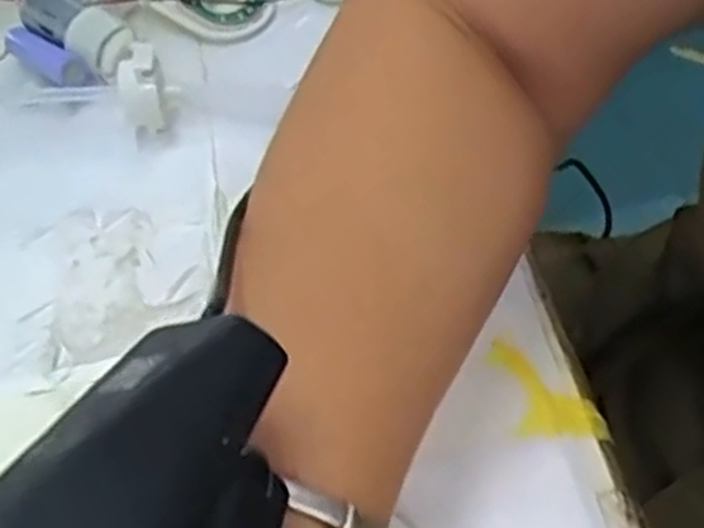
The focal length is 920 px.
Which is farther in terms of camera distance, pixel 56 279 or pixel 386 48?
pixel 56 279

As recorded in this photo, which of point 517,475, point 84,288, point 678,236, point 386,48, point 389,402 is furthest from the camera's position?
point 678,236

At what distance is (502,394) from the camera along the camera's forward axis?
30.3 centimetres

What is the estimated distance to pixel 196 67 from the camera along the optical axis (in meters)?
0.42

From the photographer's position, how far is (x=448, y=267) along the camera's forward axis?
0.773 feet

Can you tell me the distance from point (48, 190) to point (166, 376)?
23.5 cm

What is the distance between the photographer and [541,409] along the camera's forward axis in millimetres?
302

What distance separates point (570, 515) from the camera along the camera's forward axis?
284 millimetres

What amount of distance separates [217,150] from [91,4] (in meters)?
0.09

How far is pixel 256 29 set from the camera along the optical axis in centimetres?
43.0

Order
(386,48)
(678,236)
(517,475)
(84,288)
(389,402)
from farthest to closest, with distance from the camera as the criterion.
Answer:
(678,236), (84,288), (517,475), (386,48), (389,402)

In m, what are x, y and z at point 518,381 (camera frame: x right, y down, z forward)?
(0.055, 0.039, 0.305)

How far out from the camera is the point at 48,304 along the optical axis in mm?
349

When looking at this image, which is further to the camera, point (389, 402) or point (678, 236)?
point (678, 236)

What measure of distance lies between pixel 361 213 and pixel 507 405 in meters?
0.11

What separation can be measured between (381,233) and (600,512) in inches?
4.83

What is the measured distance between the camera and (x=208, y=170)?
0.39m

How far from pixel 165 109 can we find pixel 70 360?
4.60 inches

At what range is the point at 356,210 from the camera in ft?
0.74

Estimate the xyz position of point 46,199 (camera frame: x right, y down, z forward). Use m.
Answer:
(-0.124, -0.026, 0.374)

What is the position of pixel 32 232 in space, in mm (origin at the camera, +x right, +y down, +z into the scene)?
(-128, -13, 370)

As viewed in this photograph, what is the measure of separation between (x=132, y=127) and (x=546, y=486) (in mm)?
219
